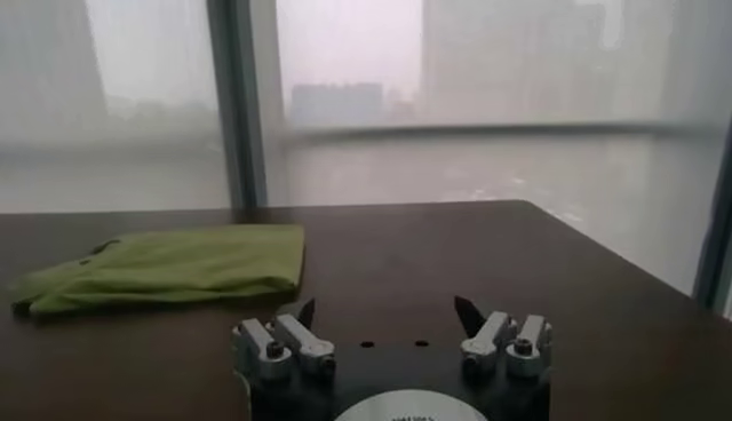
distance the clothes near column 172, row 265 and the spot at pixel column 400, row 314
It's about 300 millimeters.

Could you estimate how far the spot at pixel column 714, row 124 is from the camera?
It's 952 millimeters away.

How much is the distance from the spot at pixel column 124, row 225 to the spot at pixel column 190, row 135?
Roughly 352 millimeters.

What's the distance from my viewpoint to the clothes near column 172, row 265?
476 millimeters from the camera.

